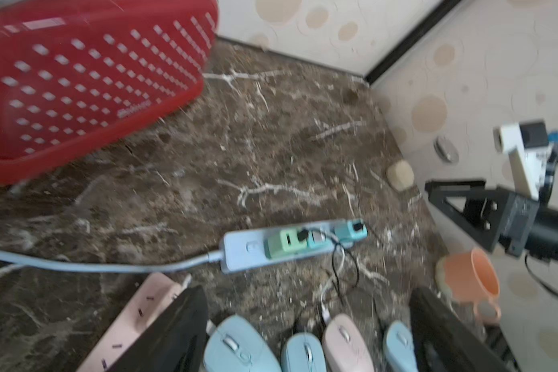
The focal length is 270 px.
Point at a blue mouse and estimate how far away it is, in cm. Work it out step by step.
Position in the image: (304, 366)
Edge pixels: (281, 364), (325, 360)
Span in the image = sqrt((325 - 281)**2 + (364 - 360)**2) = 44 px
Actual span ~ 5.6 cm
Depth = focal length * actual span / span in the image = 270 * 5.6 / 44 = 34.4 cm
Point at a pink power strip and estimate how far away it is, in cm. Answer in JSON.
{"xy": [159, 289], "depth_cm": 28.5}
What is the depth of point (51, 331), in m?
0.246
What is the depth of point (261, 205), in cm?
43.5
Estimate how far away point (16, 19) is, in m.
0.180
